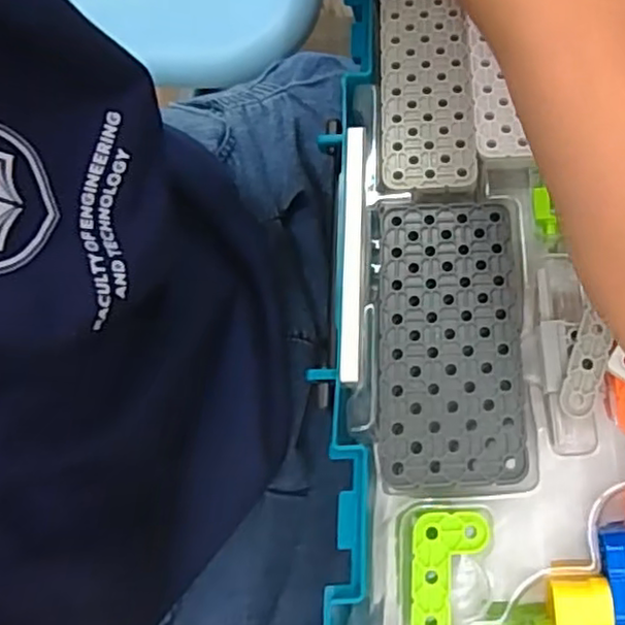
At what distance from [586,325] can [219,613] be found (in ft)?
0.921

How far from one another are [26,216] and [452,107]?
0.153 metres

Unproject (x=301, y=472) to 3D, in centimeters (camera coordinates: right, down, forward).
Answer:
(0.1, 8.8, 41.7)

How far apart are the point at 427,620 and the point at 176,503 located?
16.6cm

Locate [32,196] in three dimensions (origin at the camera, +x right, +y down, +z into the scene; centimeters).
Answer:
(-8.4, -4.0, 23.3)

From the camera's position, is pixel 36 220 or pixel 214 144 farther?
pixel 214 144

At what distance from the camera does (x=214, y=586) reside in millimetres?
412

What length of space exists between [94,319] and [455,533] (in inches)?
5.38

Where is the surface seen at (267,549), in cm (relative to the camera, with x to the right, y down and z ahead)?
(-1.7, 12.6, 41.2)

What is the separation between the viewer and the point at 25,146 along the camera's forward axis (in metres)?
0.227

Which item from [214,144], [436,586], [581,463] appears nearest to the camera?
[436,586]

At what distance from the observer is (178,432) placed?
13.86 inches

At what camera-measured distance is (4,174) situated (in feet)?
0.734

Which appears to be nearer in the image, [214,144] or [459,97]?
[459,97]

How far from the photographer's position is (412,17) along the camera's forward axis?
26.7 cm

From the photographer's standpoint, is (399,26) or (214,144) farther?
(214,144)

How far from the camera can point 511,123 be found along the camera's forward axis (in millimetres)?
248

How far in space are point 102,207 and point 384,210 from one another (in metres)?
0.099

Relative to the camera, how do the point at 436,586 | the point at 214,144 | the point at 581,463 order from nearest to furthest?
the point at 436,586
the point at 581,463
the point at 214,144

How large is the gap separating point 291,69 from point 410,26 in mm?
270

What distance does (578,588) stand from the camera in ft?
0.706

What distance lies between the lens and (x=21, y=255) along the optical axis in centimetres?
22.8

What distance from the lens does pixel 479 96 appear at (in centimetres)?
25.3
